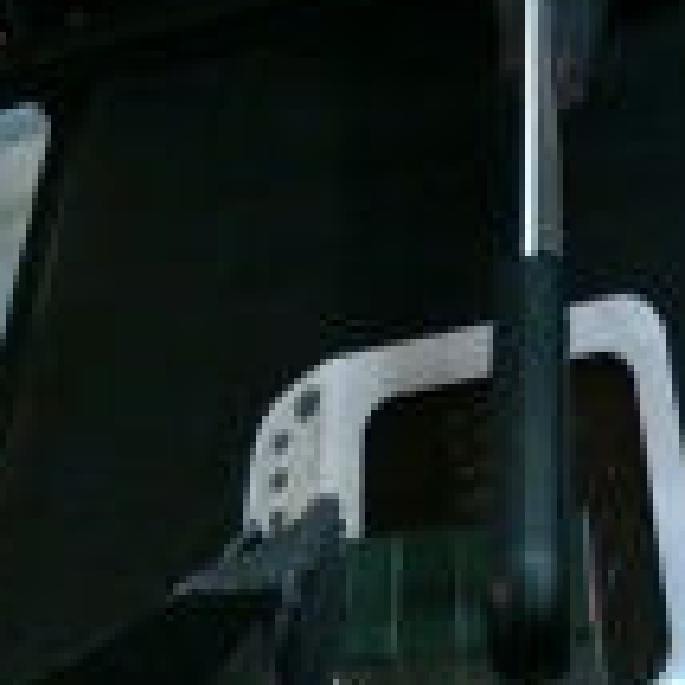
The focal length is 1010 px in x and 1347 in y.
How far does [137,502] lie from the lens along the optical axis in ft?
1.592

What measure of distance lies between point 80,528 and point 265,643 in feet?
1.297

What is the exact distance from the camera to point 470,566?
0.338 meters

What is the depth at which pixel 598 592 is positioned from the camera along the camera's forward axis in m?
0.358

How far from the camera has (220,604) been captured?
11.3cm

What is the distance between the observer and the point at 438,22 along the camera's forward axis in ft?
1.946

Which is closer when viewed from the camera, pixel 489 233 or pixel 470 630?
pixel 470 630

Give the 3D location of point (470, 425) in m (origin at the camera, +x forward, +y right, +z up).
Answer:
(0.411, 0.053, -0.026)

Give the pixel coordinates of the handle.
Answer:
(528, 444)

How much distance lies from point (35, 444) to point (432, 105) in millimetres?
242

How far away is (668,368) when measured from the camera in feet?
1.296

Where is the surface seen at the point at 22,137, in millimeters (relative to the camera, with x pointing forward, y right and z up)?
(1798, -518, 252)

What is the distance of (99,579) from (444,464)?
0.548 ft

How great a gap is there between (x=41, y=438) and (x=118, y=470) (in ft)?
0.161

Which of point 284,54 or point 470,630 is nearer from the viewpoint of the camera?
point 470,630

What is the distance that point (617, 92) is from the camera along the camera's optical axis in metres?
0.523

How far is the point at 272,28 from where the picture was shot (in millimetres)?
627

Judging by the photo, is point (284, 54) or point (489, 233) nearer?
point (489, 233)
